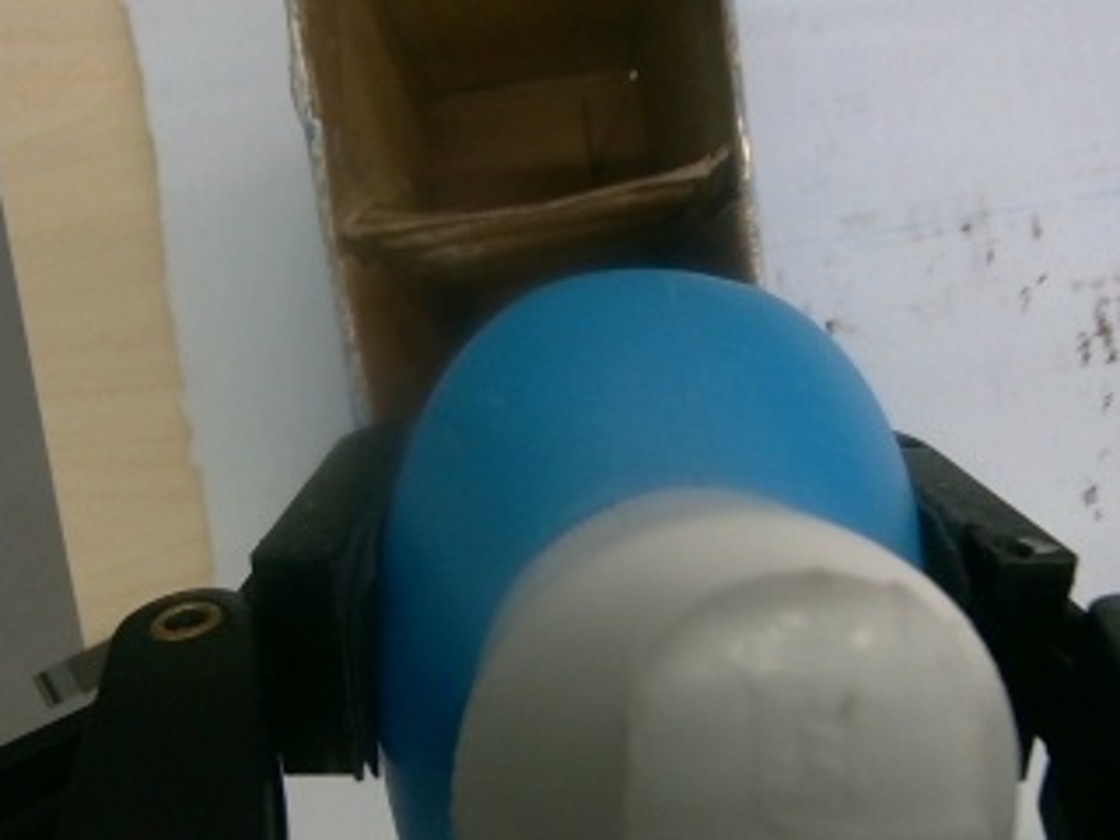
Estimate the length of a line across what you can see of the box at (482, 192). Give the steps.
True size ≈ 10.4 cm
Opposite edges: (323, 212), (743, 160)
Apparent size = √((743 − 323)² + (212 − 160)²) = 423 px
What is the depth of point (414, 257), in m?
0.240
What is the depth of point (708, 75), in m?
0.196
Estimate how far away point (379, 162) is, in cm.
22.8
